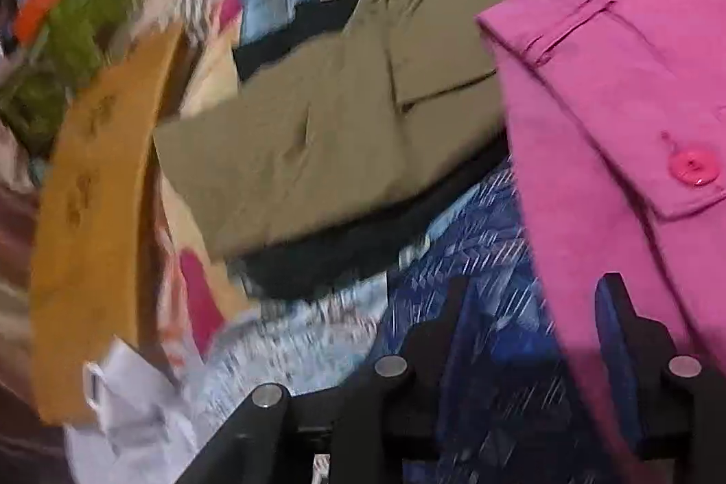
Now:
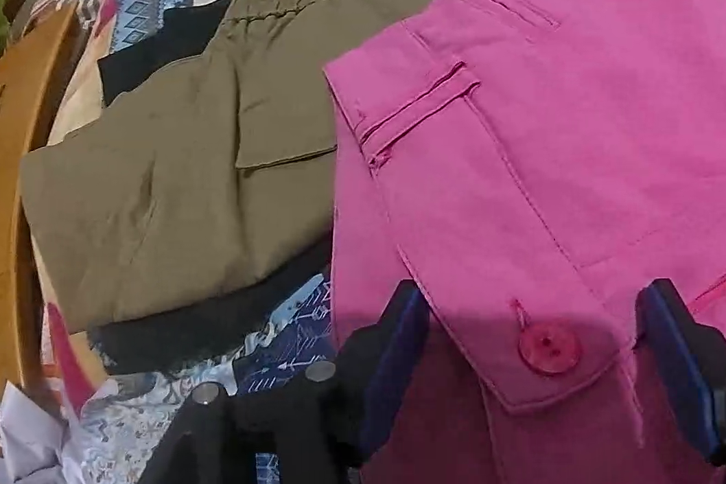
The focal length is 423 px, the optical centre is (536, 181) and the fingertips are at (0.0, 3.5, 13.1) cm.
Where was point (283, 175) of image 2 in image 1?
[440, 104]
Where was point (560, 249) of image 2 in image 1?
[696, 99]
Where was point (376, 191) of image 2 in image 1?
[541, 84]
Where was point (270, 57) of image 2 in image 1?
[413, 22]
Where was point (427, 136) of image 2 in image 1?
[579, 39]
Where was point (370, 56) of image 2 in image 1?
[517, 1]
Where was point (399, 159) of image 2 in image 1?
[560, 56]
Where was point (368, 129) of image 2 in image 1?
[529, 42]
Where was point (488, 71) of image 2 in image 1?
out of view
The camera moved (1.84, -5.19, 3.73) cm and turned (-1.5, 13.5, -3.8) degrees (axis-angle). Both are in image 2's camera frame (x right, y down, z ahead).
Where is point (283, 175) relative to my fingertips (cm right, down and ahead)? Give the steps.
Match in image 1: (440, 104)
Lens distortion: significant, but it mostly cancels in the depth
With the camera's turn undone = (440, 104) rotated by (1.5, -13.5, 3.8) degrees = (333, 75)
Disparity in y = 75 − 175 = -100 px
Pixels from centre = 75 − 181 = -106 px
Depth = (focal length × move down − pixels from centre × move ahead) ÷ disparity = (423 × (-5.19) − (-106) × 3.73) ÷ (-100) = (-2195.37 − (-395.38)) ÷ (-100) = -1799.99 ÷ (-100) = 18.0 cm
Right of the camera ≈ -12.4 cm
Down from the camera ≈ -0.3 cm
From the fingertips = (right, down, depth) − fingertips = (-12.4, -0.3, 18.0) − (0.0, 3.5, 13.1) = (-12.4, -3.8, 4.9) cm
If I closed now, would that point be between the fingertips? no
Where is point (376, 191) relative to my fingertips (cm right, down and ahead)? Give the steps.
Match in image 1: (541, 84)
Lens distortion: small
With the camera's turn undone = (541, 84) rotated by (1.5, -13.5, 3.8) degrees = (447, 67)
Disparity in y = 67 − 191 = -124 px
Pixels from centre = 67 − 181 = -114 px
Depth = (focal length × move down − pixels from centre × move ahead) ÷ disparity = (423 × (-5.19) − (-114) × 3.73) ÷ (-124) = (-2195.37 − (-425.22)) ÷ (-124) = -1770.15 ÷ (-124) = 14.3 cm
Right of the camera ≈ -5.7 cm
Down from the camera ≈ 0.4 cm
From the fingertips = (right, down, depth) − fingertips = (-5.7, 0.4, 14.3) − (0.0, 3.5, 13.1) = (-5.7, -3.1, 1.2) cm
If I closed now, would that point be between the fingertips? no
